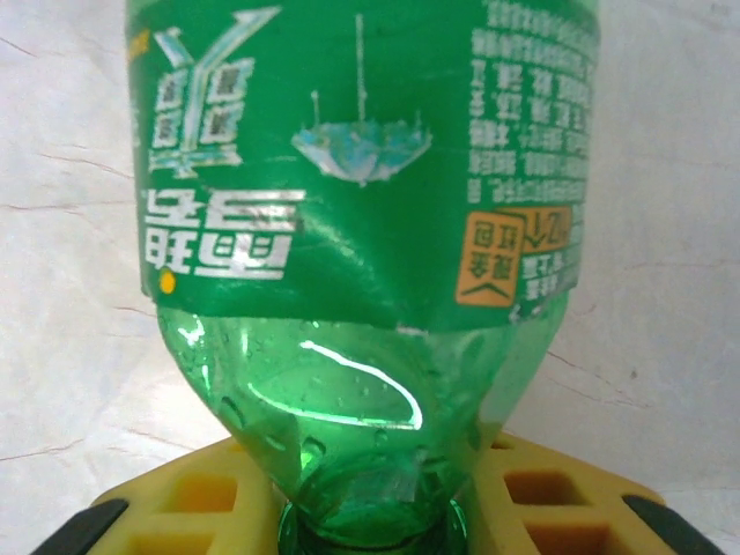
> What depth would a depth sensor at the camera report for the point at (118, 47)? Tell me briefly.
14.0 centimeters or so.
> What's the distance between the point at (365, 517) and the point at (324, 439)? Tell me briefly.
Looks like 1.3 centimeters.
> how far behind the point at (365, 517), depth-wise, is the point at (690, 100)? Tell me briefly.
Looks like 4.9 centimeters.
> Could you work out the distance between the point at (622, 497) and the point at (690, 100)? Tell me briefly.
Estimated: 10.1 centimeters.
